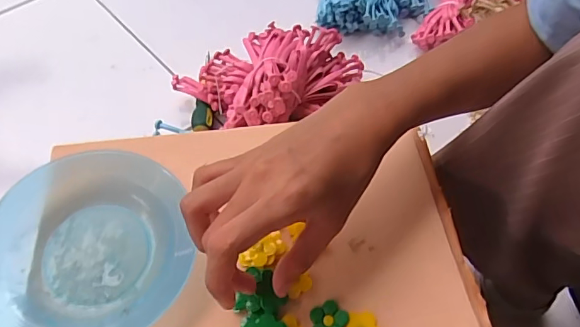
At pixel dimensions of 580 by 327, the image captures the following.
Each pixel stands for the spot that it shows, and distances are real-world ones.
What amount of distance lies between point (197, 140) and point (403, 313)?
0.623ft

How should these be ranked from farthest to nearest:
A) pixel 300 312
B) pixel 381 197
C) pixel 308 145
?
pixel 381 197
pixel 300 312
pixel 308 145

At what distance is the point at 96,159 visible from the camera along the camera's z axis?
1.027ft

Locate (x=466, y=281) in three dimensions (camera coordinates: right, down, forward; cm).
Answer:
(11.7, 7.8, 31.1)

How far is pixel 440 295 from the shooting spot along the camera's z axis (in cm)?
30.6

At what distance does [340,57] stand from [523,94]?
0.39 metres

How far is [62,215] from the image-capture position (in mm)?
306

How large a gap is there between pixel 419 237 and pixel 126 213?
201mm

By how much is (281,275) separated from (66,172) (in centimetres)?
16.3

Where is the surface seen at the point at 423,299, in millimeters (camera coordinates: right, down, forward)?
(86, 88, 304)

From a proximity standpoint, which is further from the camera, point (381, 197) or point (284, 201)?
point (381, 197)

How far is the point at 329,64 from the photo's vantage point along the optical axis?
2.089 ft

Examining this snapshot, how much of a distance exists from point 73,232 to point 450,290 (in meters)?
0.25

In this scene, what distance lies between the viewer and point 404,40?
0.77 m

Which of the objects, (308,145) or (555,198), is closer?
(308,145)

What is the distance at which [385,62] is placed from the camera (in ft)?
2.58

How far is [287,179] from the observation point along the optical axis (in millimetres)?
239

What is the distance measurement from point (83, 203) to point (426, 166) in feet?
0.81

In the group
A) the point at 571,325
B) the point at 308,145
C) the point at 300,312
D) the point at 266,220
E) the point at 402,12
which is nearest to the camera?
the point at 266,220

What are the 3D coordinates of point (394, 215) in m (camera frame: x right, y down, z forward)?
(0.073, 0.036, 0.328)

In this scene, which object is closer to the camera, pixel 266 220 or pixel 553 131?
pixel 266 220

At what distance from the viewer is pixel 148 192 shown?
0.31 m

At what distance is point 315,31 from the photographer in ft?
2.05
